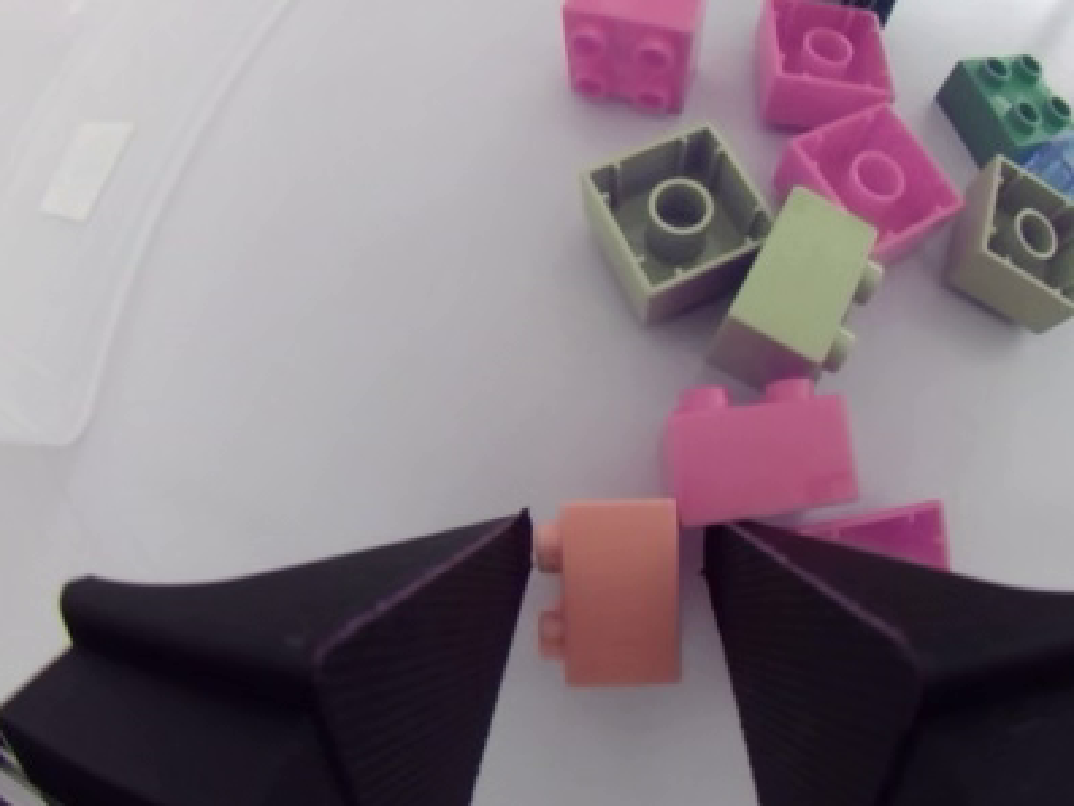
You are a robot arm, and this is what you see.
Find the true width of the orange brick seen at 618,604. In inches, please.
roughly 0.8 in
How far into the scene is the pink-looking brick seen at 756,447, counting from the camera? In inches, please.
roughly 4.0 in
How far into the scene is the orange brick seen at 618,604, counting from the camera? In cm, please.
roughly 9.7 cm
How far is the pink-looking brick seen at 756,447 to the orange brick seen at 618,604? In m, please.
roughly 0.035 m
